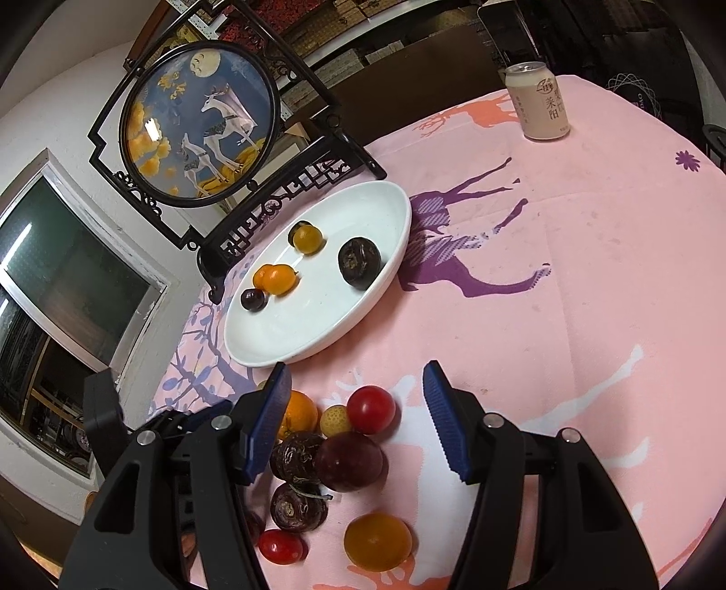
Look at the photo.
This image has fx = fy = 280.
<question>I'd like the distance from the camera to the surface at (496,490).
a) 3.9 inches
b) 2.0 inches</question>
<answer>b) 2.0 inches</answer>
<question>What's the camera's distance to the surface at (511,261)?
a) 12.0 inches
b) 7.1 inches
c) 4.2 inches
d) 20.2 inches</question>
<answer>b) 7.1 inches</answer>
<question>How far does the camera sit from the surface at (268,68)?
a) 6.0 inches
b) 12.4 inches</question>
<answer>b) 12.4 inches</answer>
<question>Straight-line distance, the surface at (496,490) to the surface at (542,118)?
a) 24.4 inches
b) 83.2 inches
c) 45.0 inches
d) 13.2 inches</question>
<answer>d) 13.2 inches</answer>
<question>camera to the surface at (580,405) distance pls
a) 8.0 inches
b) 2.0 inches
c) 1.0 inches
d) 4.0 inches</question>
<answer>d) 4.0 inches</answer>
